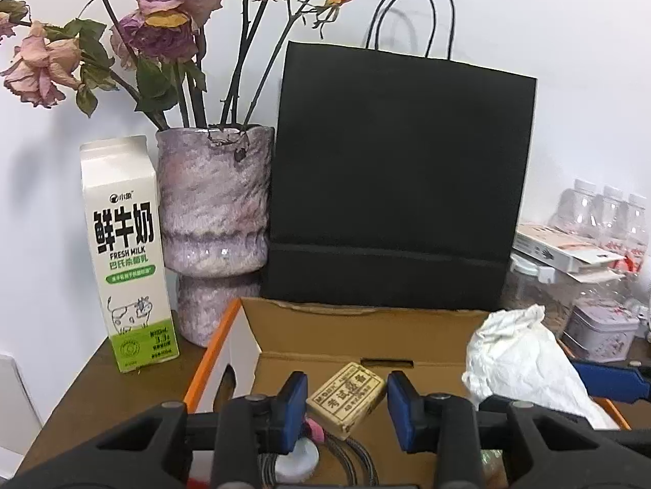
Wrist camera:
If a camera's view just spans the black paper bag at (396, 176), would the small tan printed box at (345, 396) at that same distance fit inside it too? Return JSON. -> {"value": "yes"}
Pushing the milk carton at (128, 252) leftward: does that bring it nearer the image centre? Return JSON. -> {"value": "no"}
